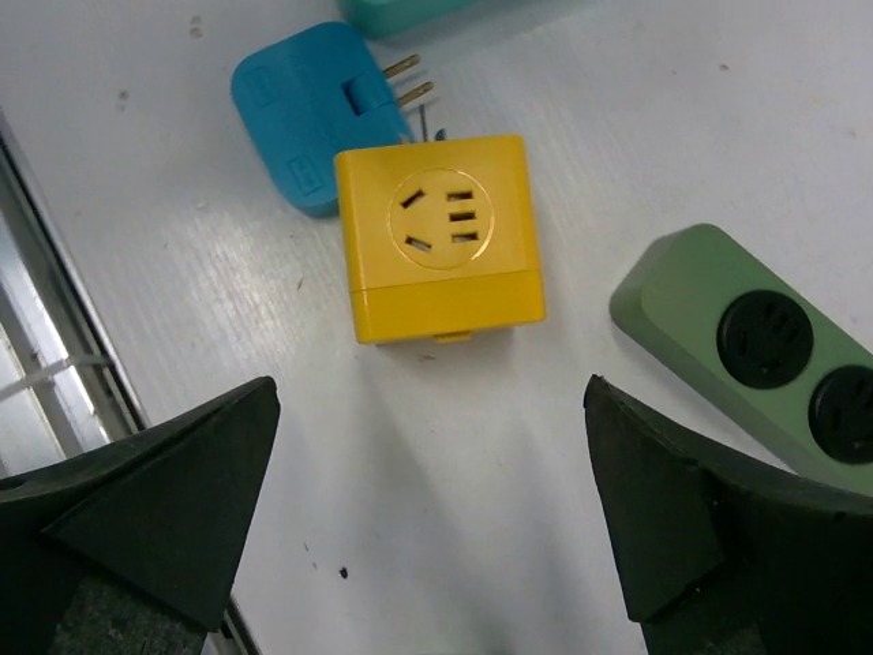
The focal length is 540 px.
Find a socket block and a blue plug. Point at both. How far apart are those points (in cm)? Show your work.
Socket block: at (719, 319), depth ~ 19.6 cm
Blue plug: at (314, 96), depth ~ 20.3 cm
Offset across the image ~ 17.3 cm
Depth offset = 20.3 - 19.6 = 0.7 cm
Distance = sqrt(offset across the image**2 + depth offset**2) = sqrt(17.3**2 + 0.7**2) = 17.3 cm
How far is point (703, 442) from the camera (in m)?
0.099
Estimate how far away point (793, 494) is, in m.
0.072
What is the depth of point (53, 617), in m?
0.069
